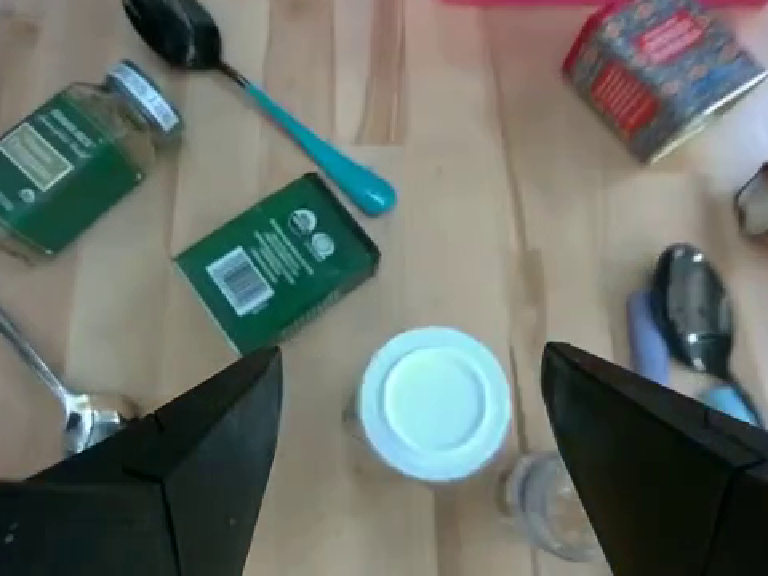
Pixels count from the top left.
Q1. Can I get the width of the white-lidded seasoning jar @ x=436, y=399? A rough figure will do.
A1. 0.05 meters.

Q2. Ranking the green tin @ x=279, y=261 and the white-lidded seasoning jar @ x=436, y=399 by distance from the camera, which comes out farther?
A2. The green tin.

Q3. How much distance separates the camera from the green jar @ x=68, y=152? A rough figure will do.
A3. 0.24 meters.

